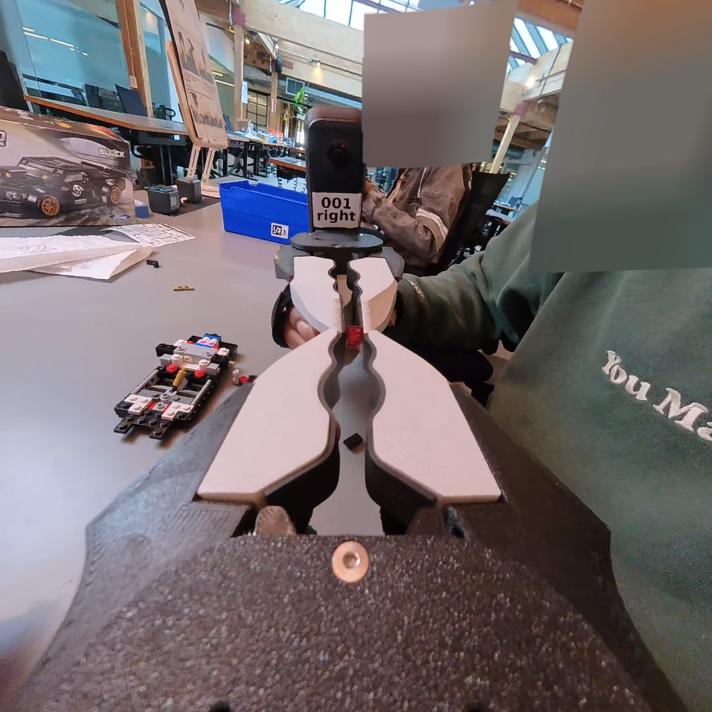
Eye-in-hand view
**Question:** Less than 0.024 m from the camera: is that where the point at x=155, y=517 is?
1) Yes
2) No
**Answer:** 2) No

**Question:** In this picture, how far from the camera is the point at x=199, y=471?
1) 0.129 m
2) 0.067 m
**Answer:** 2) 0.067 m

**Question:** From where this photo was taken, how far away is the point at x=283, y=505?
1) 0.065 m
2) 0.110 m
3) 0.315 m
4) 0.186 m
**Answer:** 1) 0.065 m

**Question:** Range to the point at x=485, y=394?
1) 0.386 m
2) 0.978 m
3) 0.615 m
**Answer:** 1) 0.386 m

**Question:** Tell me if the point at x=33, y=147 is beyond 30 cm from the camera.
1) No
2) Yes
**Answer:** 2) Yes

